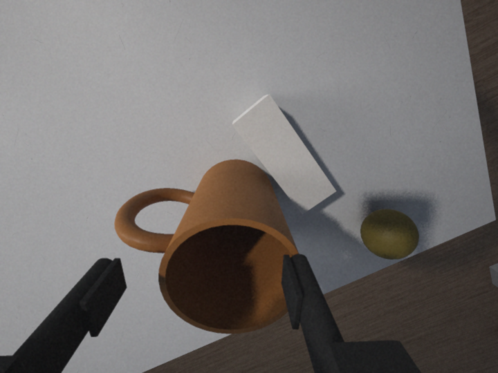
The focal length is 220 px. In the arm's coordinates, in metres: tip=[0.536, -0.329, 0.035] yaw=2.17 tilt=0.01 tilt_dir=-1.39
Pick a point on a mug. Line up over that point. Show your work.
Mug: at (218, 258)
Going straight down, the gripper lands at: (221, 188)
Gap right in the picture ≈ 0.000 m
Gap up in the picture ≈ -0.037 m
Picture right, in the arm's axes = (cos(yaw), sin(yaw)) = (cos(2.17), sin(2.17)) = (-0.564, 0.826)
Picture up, in the arm's axes = (-sin(yaw), cos(yaw)) = (-0.826, -0.564)
Move = gap right × picture right + gap up × picture up = 0.000 × (-0.564, 0.826) + (-0.037) × (-0.826, -0.564) = (0.031, 0.021) m
Goal = tip + move = (0.536, -0.329) + (0.031, 0.021) = (0.567, -0.308) m
Distance to move = √(0.031² + 0.021²) = 0.037 m
Lined up to begin with (within 0.02 m)? 0.037 ≥ 0.02, so no
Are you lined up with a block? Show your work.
Block: at (283, 153)
Going straight down, the gripper lands at: (221, 188)
Gap right in the picture ≈ 0.046 m
Gap up in the picture ≈ 0.037 m
Picture right, in the arm's axes = (cos(yaw), sin(yaw)) = (cos(2.17), sin(2.17)) = (-0.564, 0.826)
Picture up, in the arm's axes = (-sin(yaw), cos(yaw)) = (-0.826, -0.564)
Move = gap right × picture right + gap up × picture up = 0.046 × (-0.564, 0.826) + 0.037 × (-0.826, -0.564) = (-0.057, 0.017) m
Goal = tip + move = (0.536, -0.329) + (-0.057, 0.017) = (0.479, -0.312) m
Distance to move = √((-0.057)² + 0.017²) = 0.059 m
Lined up (within 0.02 m)? 0.059 ≥ 0.02, so no
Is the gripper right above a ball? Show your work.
Ball: at (389, 234)
Going straight down, the gripper lands at: (221, 188)
Gap right in the picture ≈ 0.132 m
Gap up in the picture ≈ -0.026 m
Picture right, in the arm's axes = (cos(yaw), sin(yaw)) = (cos(2.17), sin(2.17)) = (-0.564, 0.826)
Picture up, in the arm's axes = (-sin(yaw), cos(yaw)) = (-0.826, -0.564)
Move = gap right × picture right + gap up × picture up = 0.132 × (-0.564, 0.826) + (-0.026) × (-0.826, -0.564) = (-0.053, 0.124) m
Goal = tip + move = (0.536, -0.329) + (-0.053, 0.124) = (0.483, -0.205) m
Distance to move = √((-0.053)² + 0.124²) = 0.135 m
Lined up (within 0.02 m)? 0.135 ≥ 0.02, so no
